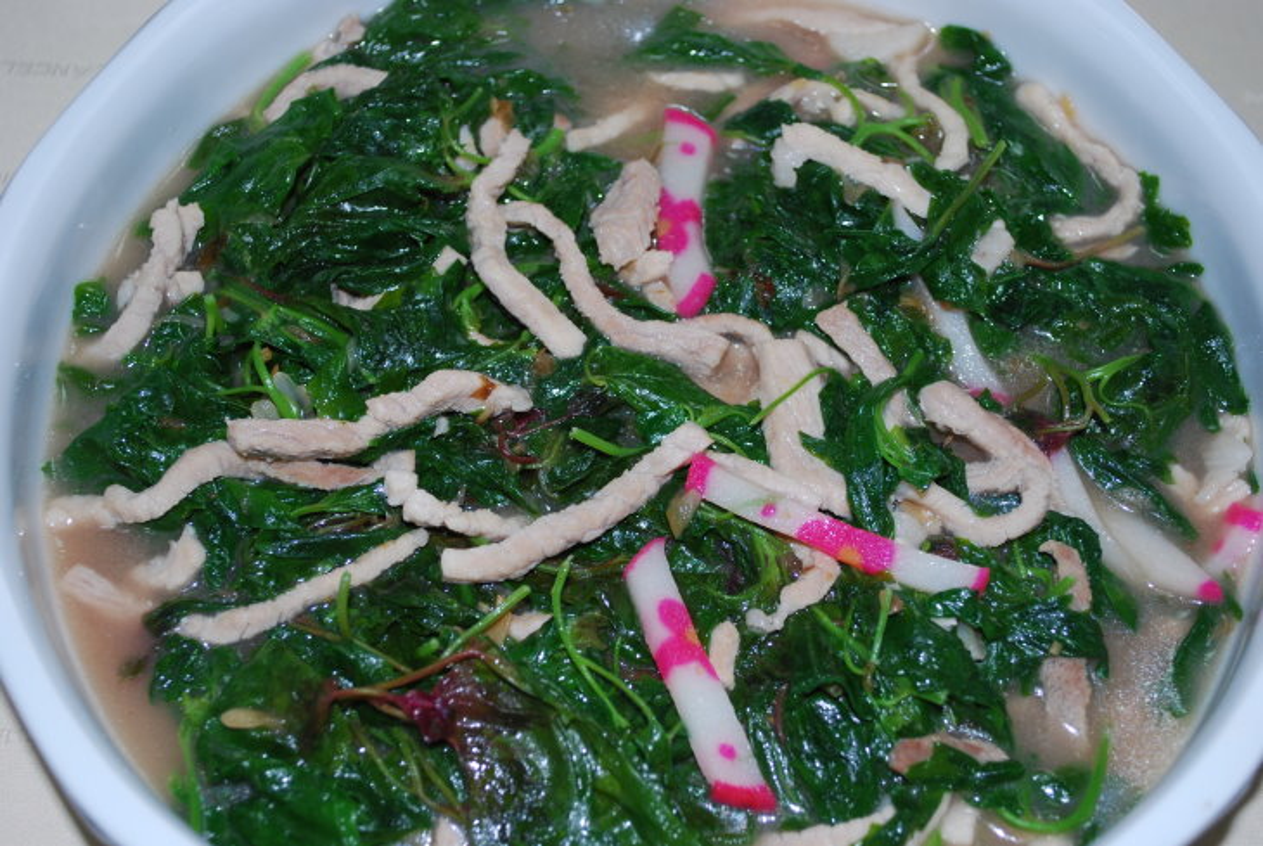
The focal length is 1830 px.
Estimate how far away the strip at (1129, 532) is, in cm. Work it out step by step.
Edges: (1050, 456), (1219, 602)
Actual size ~ 4.5 cm
Apparent size = sqrt((1219 - 1050)**2 + (602 - 456)**2) = 223 px
Distance = focal length * actual size / apparent size = 1830 * 4.5 / 223 = 36.9 cm
